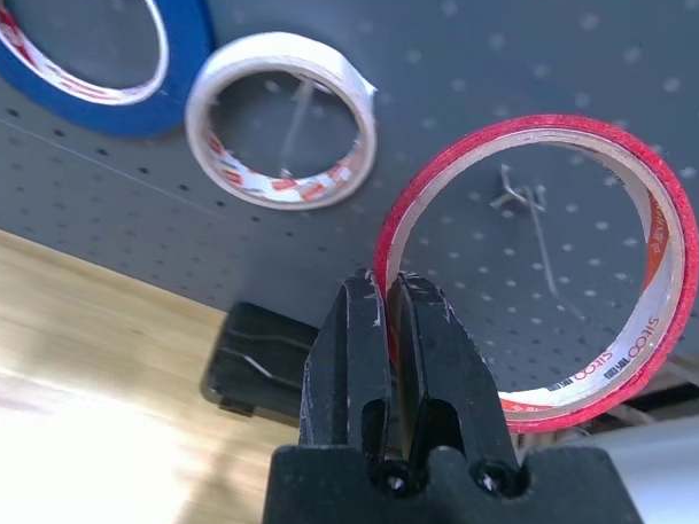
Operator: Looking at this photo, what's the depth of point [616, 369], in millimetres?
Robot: 142
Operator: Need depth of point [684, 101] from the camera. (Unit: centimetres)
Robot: 19.9
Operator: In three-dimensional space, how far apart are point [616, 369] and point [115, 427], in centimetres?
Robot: 32.6
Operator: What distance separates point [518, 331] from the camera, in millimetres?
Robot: 356
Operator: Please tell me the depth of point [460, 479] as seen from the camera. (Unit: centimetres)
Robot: 6.0
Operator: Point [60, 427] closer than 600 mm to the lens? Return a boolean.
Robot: true
